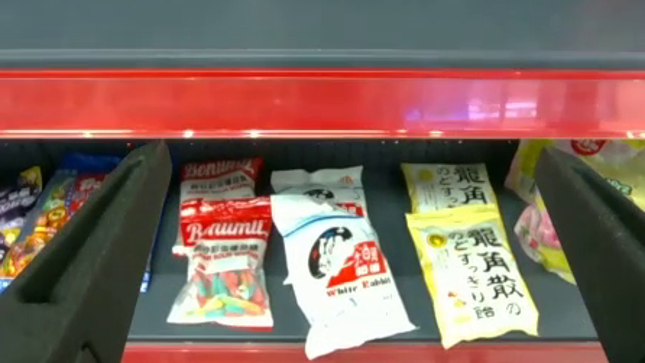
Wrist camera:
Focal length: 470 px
How far does the snack bags at column 336, row 266 lie from the point of view of this shot? Use a full sentence.

The estimated depth of the snack bags at column 336, row 266 from the camera is 542mm.

Can you tell me whether pixel column 360, row 340 or pixel column 143, row 245 is closer to the camera? Use a full sentence.

Comparing pixel column 360, row 340 and pixel column 143, row 245, the smaller distance from the camera belongs to pixel column 143, row 245.

Looking at this photo, what's the depth of pixel column 369, row 229? Use a full sentence.

From the viewpoint of this photo, pixel column 369, row 229 is 563mm away.

